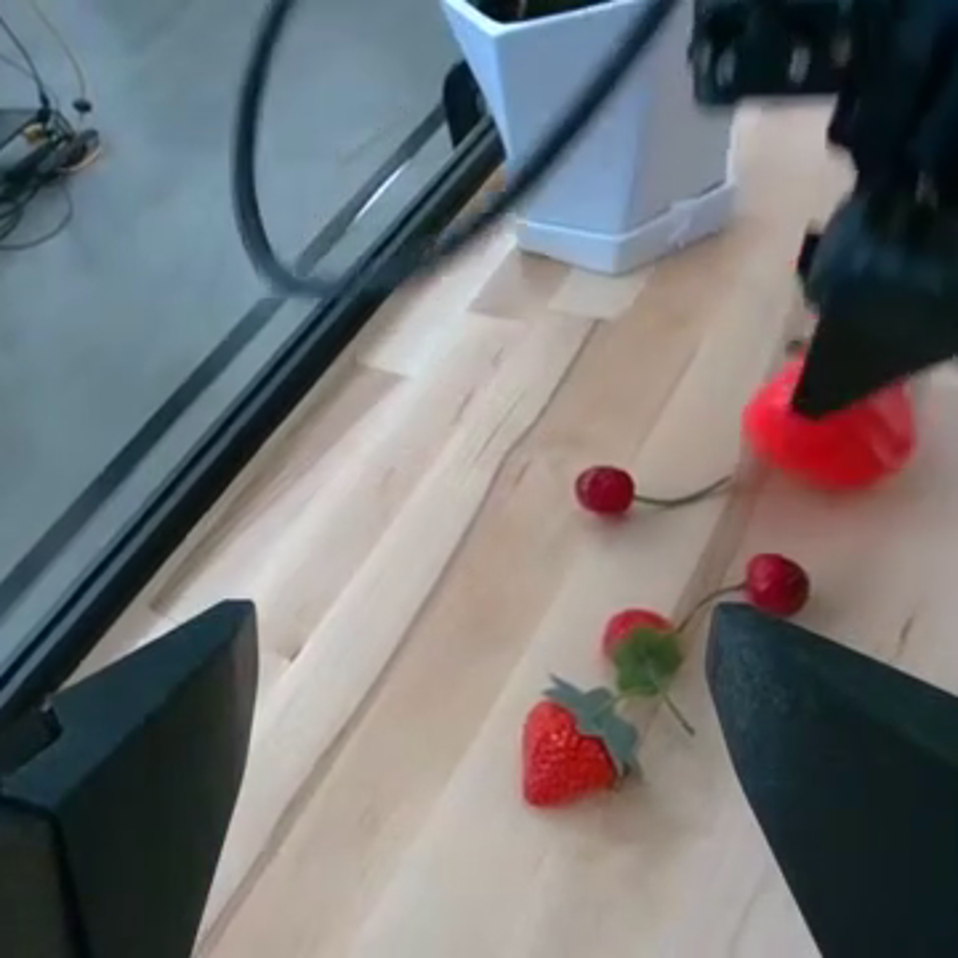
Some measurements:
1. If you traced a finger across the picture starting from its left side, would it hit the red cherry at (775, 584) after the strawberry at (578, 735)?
yes
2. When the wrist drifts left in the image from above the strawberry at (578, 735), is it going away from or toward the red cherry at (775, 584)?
away from
